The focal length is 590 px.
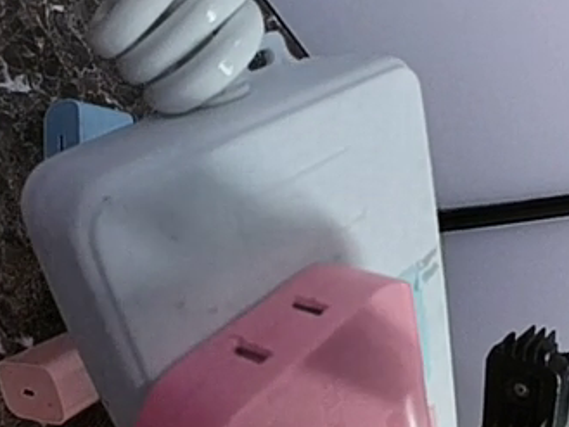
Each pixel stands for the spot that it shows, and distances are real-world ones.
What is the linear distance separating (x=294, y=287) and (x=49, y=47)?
0.829 ft

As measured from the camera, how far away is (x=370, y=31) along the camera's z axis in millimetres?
602

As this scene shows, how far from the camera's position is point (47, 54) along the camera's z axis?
28.9 cm

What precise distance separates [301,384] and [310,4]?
1.768 feet

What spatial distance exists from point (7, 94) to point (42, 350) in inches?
4.79

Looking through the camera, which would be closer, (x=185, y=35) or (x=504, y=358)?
(x=185, y=35)

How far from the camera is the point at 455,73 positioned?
0.656 metres

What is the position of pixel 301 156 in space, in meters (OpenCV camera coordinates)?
(0.003, -0.009, 0.096)

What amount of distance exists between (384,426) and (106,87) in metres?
0.282

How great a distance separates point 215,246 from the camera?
0.283 feet

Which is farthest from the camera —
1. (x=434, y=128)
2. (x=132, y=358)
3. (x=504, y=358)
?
(x=434, y=128)

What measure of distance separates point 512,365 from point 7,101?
26.0 cm

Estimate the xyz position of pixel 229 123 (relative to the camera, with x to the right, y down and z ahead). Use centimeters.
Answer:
(-0.8, -1.3, 8.8)

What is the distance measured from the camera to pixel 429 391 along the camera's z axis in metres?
0.137

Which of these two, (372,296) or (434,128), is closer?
(372,296)

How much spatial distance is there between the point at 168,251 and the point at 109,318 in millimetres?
12

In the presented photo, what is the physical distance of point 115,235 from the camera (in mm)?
76

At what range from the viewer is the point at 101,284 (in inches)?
2.98

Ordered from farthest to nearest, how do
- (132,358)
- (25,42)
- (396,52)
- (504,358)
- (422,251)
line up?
1. (396,52)
2. (25,42)
3. (504,358)
4. (422,251)
5. (132,358)

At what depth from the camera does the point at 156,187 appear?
0.258 feet

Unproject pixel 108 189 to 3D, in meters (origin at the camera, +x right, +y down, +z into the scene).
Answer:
(-0.023, -0.003, 0.075)

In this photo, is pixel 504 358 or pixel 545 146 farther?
pixel 545 146

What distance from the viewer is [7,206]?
0.260 meters
